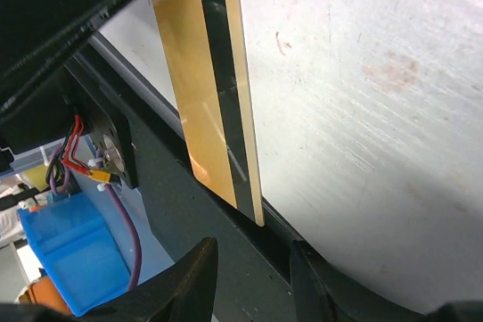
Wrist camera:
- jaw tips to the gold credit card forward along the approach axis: 34 mm
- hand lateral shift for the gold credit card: 17 mm left
